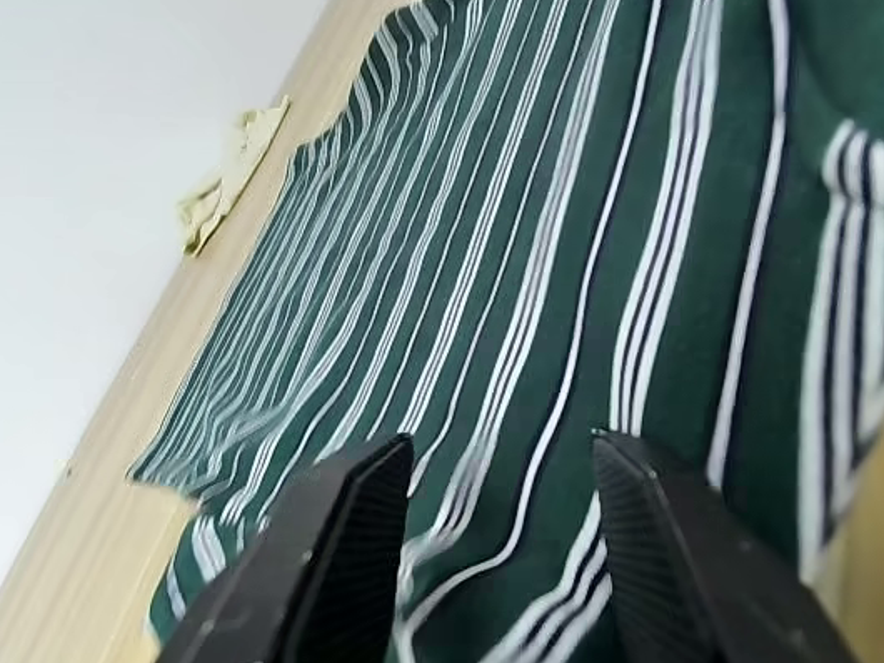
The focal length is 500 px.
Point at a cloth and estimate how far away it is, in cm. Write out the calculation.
Location: (204, 209)
Edges: (185, 234), (271, 109)
Span in the image = √((271 - 185)² + (234 - 109)²) = 152 px
True span ≈ 18.2 cm
Depth = focal length · true span / span in the image = 500 · 18.2 / 152 = 59.9 cm
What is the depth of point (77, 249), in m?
0.597
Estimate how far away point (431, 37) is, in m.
0.321
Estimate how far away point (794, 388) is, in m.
0.098
